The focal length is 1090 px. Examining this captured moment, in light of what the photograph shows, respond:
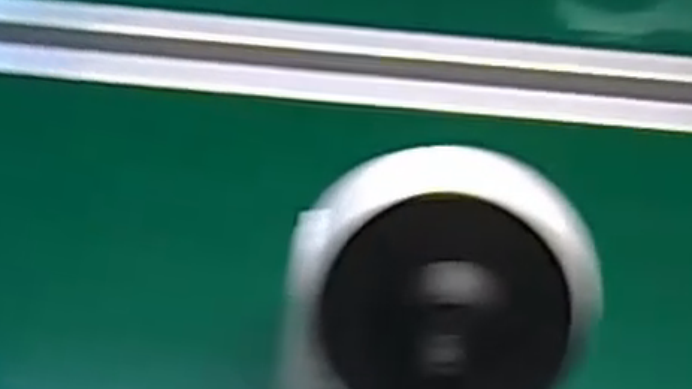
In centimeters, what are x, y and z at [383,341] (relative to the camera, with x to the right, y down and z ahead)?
(1.4, 5.8, 44.1)

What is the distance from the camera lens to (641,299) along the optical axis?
1.59 meters

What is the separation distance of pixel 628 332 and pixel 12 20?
0.97 metres

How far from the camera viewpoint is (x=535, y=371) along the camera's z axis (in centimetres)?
44.4

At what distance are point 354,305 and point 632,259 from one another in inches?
47.71

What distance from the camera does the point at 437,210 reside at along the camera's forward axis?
42.9cm

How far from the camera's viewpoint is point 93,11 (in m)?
1.16

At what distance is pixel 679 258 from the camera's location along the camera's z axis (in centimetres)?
154.9

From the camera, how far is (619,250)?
1.59 metres

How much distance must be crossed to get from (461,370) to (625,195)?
3.846 ft

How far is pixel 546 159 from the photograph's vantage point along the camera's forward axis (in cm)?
155.4

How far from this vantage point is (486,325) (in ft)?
1.43

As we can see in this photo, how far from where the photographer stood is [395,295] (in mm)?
437

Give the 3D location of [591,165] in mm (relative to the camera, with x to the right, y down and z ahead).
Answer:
(338, -42, 1579)

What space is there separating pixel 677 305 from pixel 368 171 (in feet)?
3.94

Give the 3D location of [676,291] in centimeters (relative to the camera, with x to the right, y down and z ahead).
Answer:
(44.4, 13.0, 155.7)
